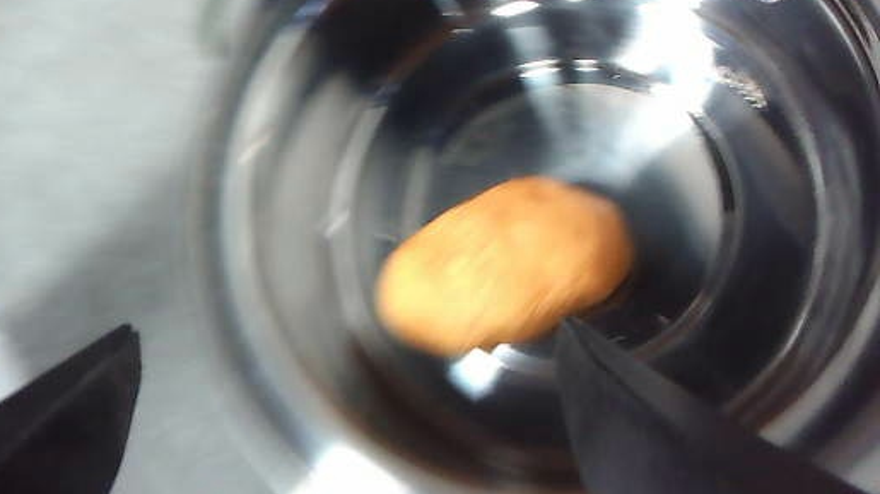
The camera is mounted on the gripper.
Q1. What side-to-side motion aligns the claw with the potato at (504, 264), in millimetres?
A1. 53 millimetres to the right

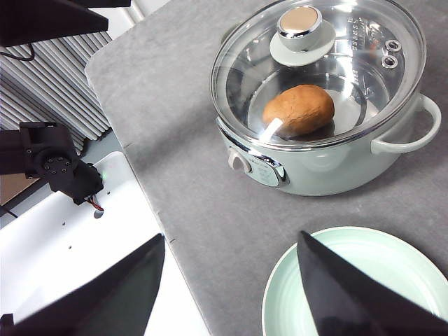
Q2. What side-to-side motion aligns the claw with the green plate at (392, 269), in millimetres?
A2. 182 millimetres to the right

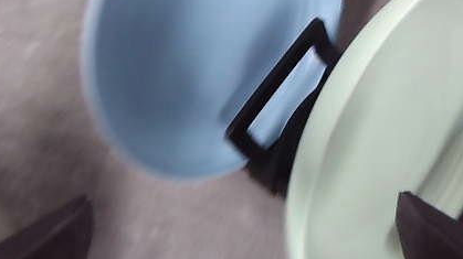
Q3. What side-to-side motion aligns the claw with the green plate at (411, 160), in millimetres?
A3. 97 millimetres to the right

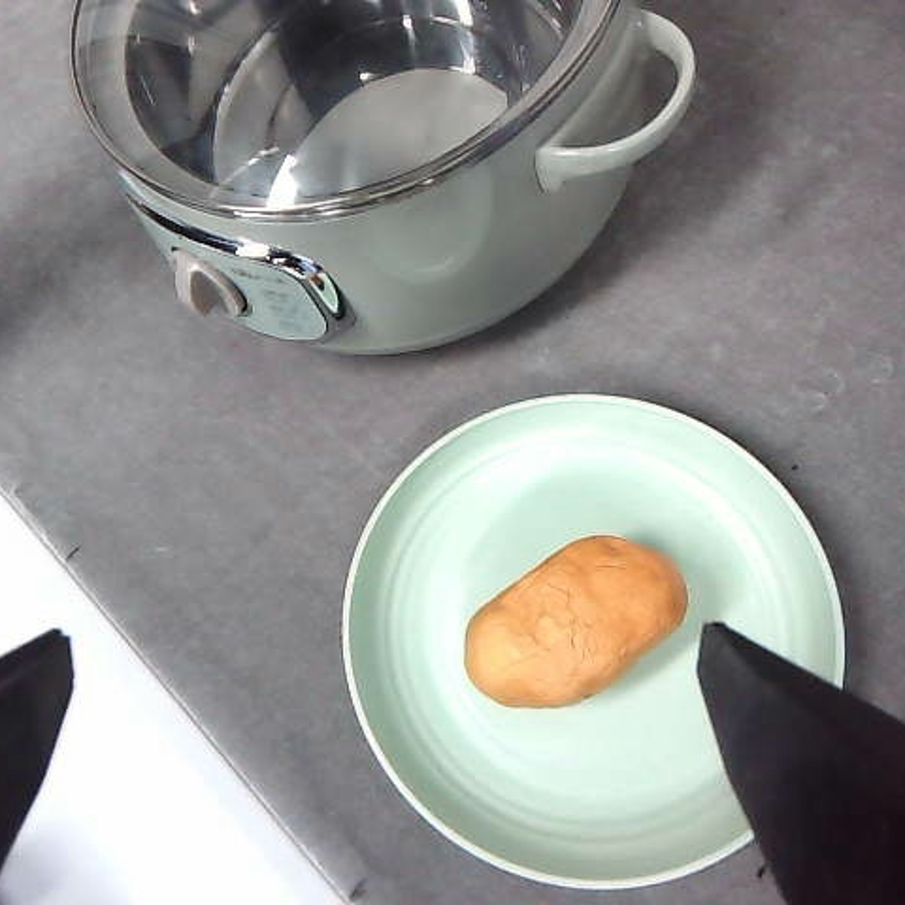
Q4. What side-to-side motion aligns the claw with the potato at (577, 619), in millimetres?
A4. 73 millimetres to the right

